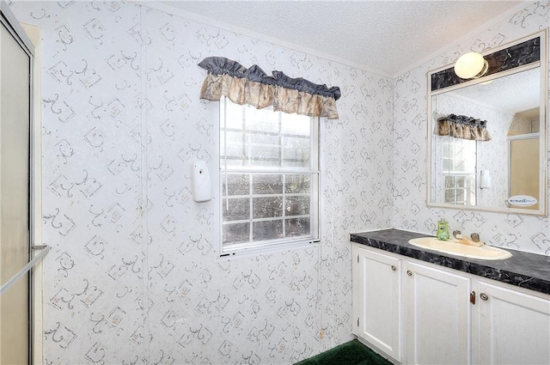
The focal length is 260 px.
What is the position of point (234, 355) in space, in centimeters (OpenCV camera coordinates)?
(-28, 120, 181)

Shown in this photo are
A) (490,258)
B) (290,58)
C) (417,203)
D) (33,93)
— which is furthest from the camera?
(417,203)

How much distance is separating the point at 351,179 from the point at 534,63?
56.0 inches

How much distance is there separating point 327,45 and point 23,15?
6.15ft

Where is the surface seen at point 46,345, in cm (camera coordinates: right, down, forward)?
(-117, 84, 133)

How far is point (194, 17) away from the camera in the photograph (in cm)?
168

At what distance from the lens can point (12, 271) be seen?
103 cm

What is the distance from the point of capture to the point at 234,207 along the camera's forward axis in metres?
1.90

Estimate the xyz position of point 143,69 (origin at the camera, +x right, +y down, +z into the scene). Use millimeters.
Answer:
(-787, -677, 1553)

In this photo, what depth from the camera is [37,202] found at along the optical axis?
4.30ft

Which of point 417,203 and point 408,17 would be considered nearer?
point 408,17

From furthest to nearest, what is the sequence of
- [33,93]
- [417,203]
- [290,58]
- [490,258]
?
[417,203] > [290,58] > [490,258] > [33,93]

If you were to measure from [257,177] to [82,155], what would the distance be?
108cm

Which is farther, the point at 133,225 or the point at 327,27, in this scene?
the point at 327,27

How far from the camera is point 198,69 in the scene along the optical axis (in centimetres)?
171

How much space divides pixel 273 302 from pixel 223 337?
417 mm

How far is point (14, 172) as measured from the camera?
1092 millimetres

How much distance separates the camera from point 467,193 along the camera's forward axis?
208cm

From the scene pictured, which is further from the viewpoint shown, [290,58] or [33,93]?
[290,58]

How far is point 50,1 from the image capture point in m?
1.35

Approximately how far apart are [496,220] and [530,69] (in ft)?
3.43

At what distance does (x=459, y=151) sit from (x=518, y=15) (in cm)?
97

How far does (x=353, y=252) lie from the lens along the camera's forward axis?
234cm
